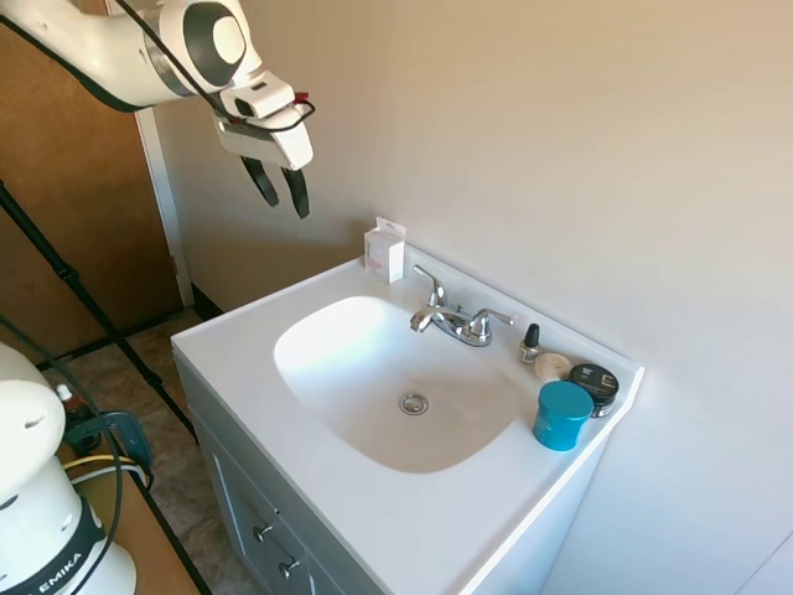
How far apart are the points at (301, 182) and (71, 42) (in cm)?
31.6
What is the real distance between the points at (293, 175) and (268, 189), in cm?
11.0
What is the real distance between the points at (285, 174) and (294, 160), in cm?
5.7
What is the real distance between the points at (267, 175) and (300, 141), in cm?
16.0
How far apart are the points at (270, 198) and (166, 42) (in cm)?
32.0
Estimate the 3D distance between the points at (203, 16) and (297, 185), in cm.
25.4
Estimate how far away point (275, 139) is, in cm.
64.1
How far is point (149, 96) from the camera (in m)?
0.56
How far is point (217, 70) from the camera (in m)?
0.54
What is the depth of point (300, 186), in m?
0.73
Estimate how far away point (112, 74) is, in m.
0.54
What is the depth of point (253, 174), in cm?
78.6
